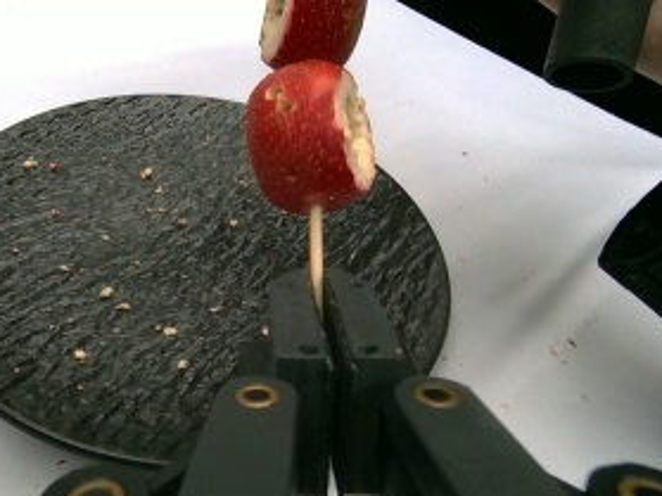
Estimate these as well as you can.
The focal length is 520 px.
Tell me how far it is between the wooden skewer at (316, 293) and the red hawthorn-like fruit at (307, 117). [cm]
Roughly 3.2 centimeters.
How much is the width of the red hawthorn-like fruit at (307, 117) (cm)?
Roughly 2.1 centimeters.
farther from camera: the dark round plate at (136, 214) or the wooden skewer at (316, 293)?
The dark round plate.
Give me the depth of the red hawthorn-like fruit at (307, 117). [cm]
Roughly 8.9 centimeters.
